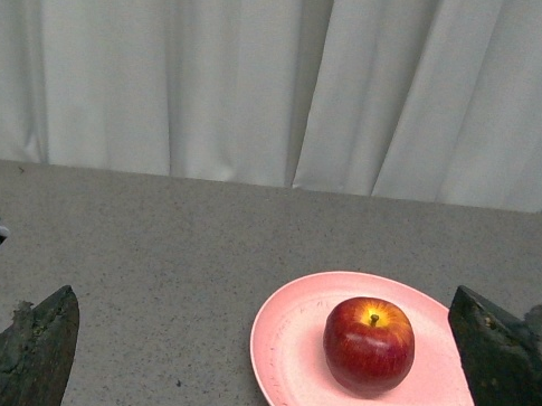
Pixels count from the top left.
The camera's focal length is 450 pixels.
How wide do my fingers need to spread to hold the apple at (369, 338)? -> 7.4 cm
